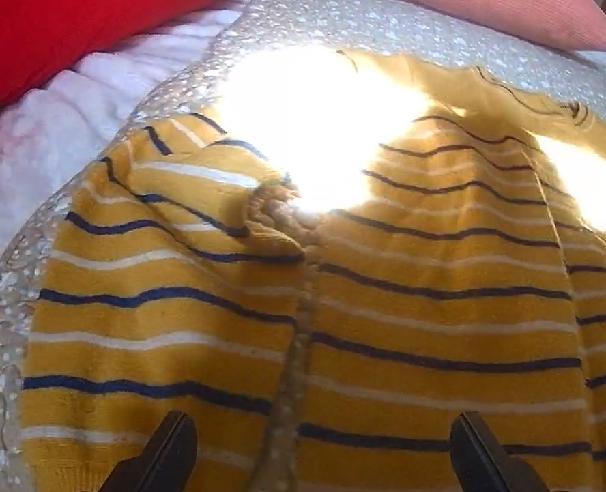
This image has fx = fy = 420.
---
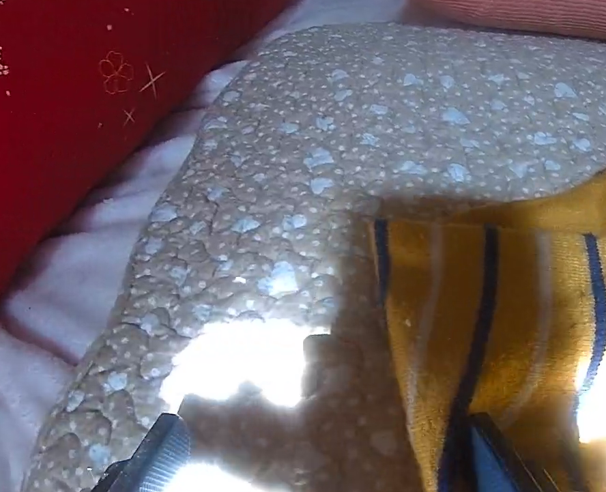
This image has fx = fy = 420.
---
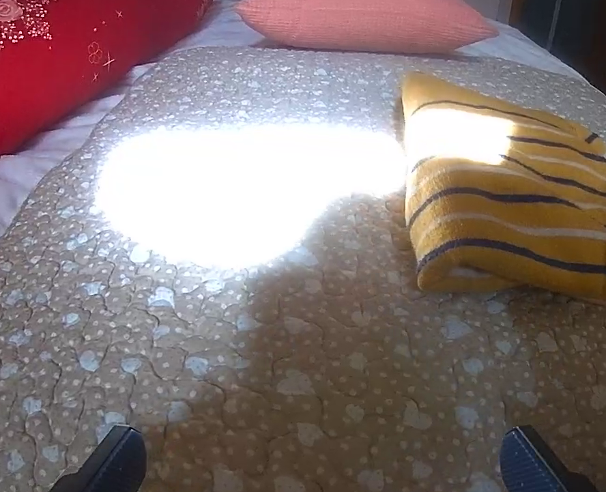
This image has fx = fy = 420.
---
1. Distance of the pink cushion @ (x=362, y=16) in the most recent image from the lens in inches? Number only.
23.3
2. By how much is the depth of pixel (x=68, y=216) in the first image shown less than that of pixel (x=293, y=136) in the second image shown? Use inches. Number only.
3.6
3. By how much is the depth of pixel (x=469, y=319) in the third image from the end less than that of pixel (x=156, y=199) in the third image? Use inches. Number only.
5.3
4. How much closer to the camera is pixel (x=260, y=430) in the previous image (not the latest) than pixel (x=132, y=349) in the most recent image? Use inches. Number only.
2.9
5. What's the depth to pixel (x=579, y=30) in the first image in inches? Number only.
19.1
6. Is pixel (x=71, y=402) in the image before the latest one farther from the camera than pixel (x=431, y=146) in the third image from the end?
no
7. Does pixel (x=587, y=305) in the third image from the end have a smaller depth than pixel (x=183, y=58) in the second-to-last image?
yes
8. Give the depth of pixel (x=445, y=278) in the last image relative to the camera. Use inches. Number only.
8.9
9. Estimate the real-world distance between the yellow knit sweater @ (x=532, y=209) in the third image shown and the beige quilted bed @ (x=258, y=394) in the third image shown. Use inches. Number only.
7.4
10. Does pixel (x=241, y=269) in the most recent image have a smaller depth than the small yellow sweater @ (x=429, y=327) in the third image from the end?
no
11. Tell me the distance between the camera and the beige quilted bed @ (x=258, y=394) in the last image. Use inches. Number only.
7.6
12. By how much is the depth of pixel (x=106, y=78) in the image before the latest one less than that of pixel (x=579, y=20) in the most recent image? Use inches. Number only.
84.9
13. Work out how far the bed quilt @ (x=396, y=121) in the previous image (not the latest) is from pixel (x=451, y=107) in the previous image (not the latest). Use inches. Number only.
1.6
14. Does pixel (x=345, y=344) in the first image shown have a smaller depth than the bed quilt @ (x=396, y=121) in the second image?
yes
